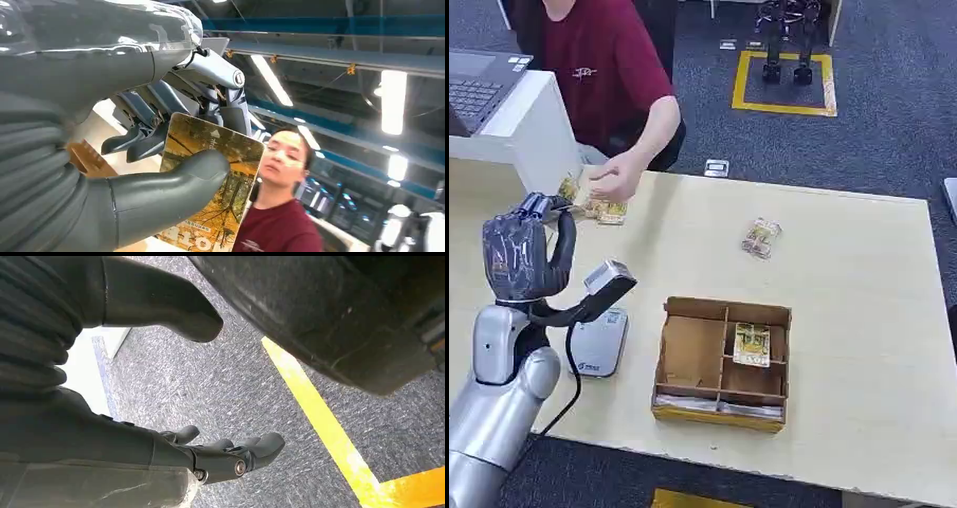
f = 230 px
The camera sees point (x=412, y=223) at a depth of 1.35 m.
